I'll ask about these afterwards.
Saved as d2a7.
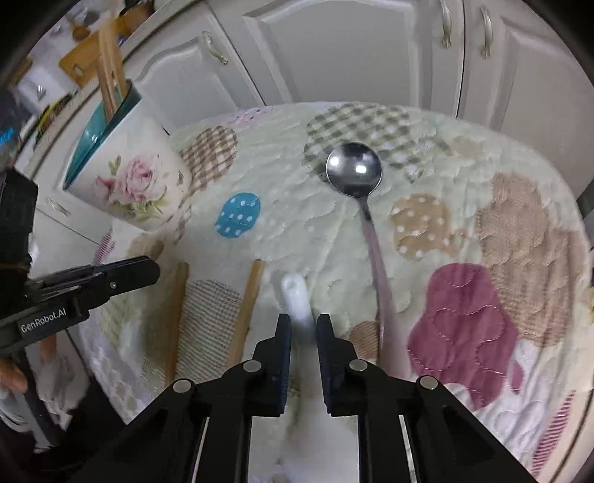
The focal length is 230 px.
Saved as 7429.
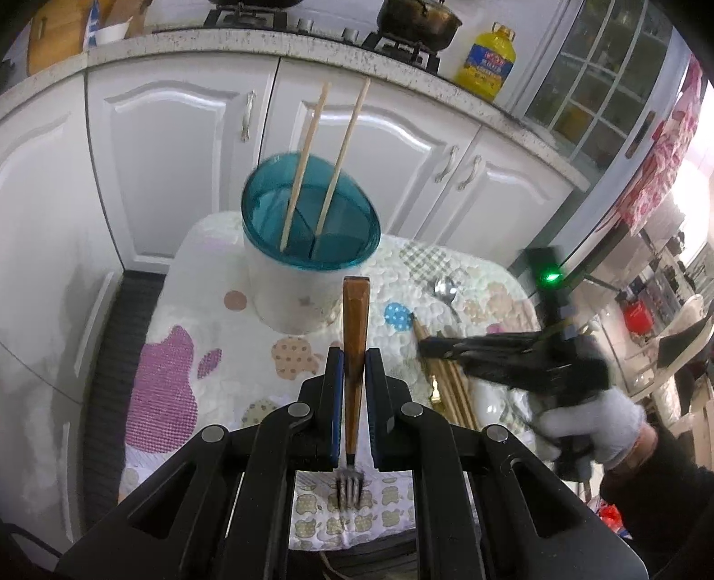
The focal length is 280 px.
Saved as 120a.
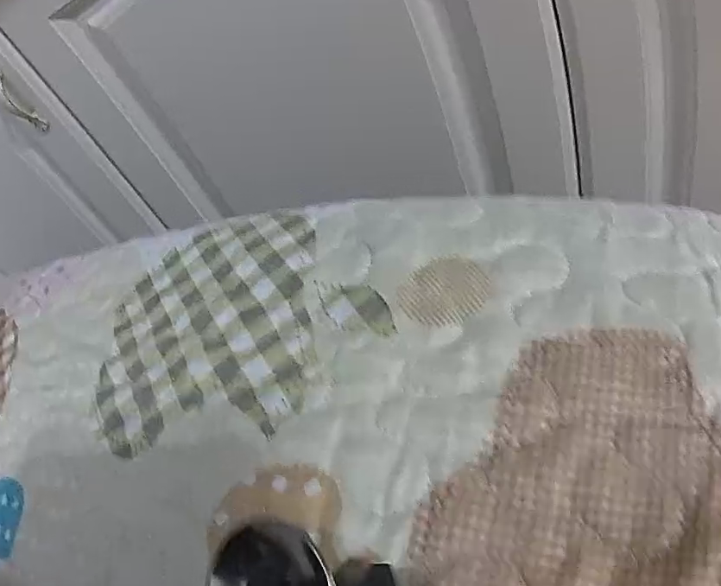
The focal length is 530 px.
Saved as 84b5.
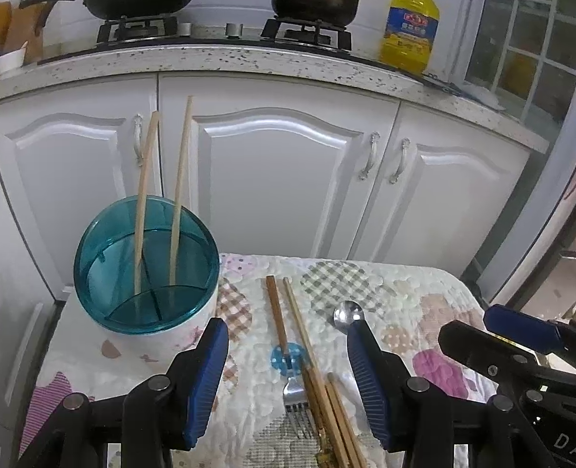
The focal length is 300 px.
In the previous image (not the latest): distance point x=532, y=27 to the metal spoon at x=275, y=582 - 38.7 cm.
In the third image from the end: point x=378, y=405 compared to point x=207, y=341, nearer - Point x=378, y=405.
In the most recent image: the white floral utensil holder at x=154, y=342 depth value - 18.7 cm.
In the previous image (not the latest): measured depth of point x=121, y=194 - 56.6 cm.
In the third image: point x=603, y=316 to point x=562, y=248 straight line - 2.9 cm.
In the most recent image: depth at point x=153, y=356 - 20.2 cm.
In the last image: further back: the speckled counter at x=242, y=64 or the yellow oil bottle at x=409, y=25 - The yellow oil bottle.
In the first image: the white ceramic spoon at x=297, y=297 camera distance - 13.7 cm.
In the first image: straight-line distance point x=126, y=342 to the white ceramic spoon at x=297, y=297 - 18.6 cm.
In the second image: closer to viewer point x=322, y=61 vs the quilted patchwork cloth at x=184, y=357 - The quilted patchwork cloth at x=184, y=357.
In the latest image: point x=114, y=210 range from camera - 23.2 cm.
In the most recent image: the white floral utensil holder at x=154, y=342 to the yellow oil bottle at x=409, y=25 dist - 103.5 cm.
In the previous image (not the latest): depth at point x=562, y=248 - 16.3 cm.
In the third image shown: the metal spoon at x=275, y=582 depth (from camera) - 9.4 cm.
